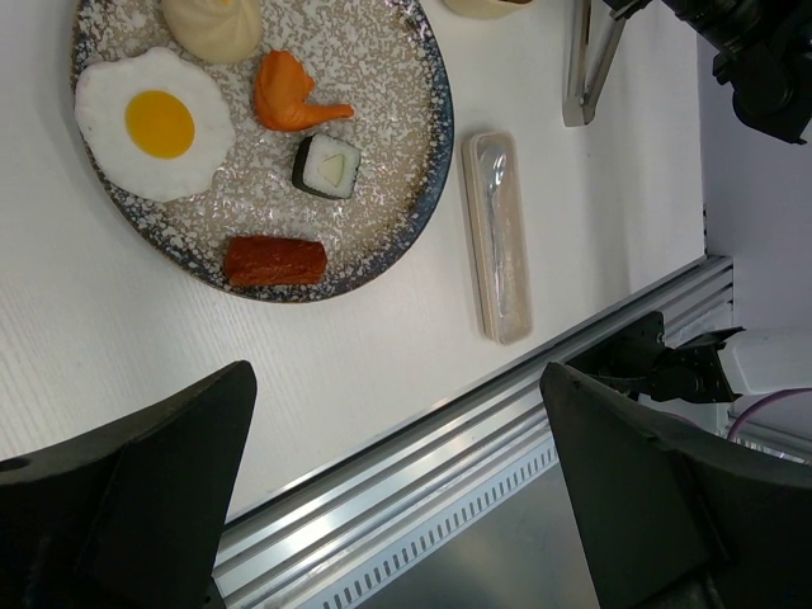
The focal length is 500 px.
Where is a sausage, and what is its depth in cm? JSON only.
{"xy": [258, 260], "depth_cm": 34.0}
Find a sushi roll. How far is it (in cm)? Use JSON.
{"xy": [327, 161], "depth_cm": 35.5}
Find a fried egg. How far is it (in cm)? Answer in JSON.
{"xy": [154, 117], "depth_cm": 29.8}
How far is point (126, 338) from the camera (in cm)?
32.4
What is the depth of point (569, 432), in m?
0.13
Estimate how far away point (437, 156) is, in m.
0.42
